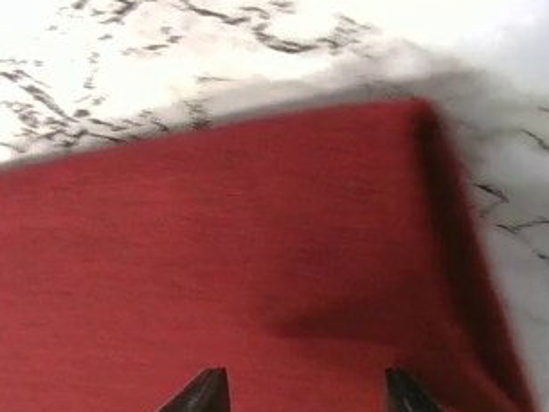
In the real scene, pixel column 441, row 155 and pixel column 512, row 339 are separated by thirty-nine millimetres, point to point.
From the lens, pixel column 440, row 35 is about one hundred nine millimetres away.
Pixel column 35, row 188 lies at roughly one hundred eighty millimetres from the camera.
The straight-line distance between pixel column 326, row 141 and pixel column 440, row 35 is twenty-eight millimetres.
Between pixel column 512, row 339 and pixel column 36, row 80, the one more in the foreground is pixel column 512, row 339.
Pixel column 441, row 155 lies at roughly one hundred eighteen millimetres from the camera.
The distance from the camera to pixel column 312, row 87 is one hundred twenty-six millimetres.
